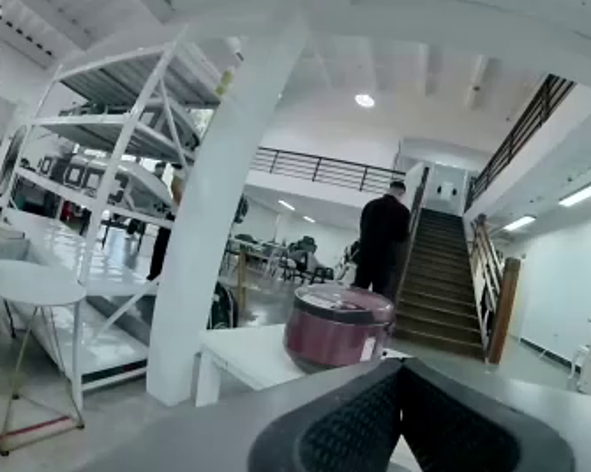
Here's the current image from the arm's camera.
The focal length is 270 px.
please estimate depth for the spot at pixel <390, 159>
Use feet. Use a full sentence. Answer: The z-distance from the camera to the spot at pixel <390, 159> is 23.5 ft.
Give the depth of the spot at pixel <489, 206> relative to the camera. Use feet. Use a full sentence. Answer: The spot at pixel <489, 206> has a depth from the camera of 12.3 ft.
what is distance of the spot at pixel <577, 340> to the camera
Use feet. Use a full sentence. Answer: The spot at pixel <577, 340> lies at roughly 6.5 ft from the camera.
